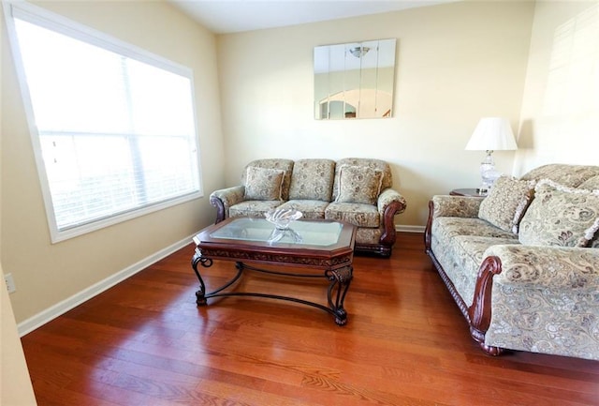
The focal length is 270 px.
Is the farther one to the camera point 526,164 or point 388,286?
point 526,164

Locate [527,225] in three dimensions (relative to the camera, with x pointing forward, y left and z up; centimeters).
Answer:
(182, -151, -15)

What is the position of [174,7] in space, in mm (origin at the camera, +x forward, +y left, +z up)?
(2908, 1329, 2071)

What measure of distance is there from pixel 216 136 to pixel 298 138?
3.81 ft

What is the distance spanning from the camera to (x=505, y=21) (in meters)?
2.88

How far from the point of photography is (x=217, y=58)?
3.79 metres

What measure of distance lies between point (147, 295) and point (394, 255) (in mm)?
2318

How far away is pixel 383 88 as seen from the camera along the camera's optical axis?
10.7 ft

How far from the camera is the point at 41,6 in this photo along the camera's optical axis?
1.78 metres

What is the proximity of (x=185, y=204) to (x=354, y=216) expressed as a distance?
1.99m

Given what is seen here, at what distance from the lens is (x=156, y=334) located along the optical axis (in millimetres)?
1742

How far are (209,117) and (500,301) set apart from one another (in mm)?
3595

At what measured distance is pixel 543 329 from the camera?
139cm

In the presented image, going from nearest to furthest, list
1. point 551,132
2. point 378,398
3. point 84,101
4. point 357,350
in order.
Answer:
1. point 378,398
2. point 357,350
3. point 84,101
4. point 551,132

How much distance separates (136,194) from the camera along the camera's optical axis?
8.60 feet

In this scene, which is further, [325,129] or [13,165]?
[325,129]

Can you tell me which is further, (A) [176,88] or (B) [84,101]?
(A) [176,88]

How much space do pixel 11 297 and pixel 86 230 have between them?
0.59 m

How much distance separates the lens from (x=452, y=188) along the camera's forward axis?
3.36 metres

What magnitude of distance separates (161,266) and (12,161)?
1.42 meters

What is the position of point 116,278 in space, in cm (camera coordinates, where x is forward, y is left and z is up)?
(239, 160, -66)

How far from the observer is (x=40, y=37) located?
1814mm

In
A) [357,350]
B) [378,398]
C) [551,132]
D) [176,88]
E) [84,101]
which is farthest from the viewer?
[176,88]
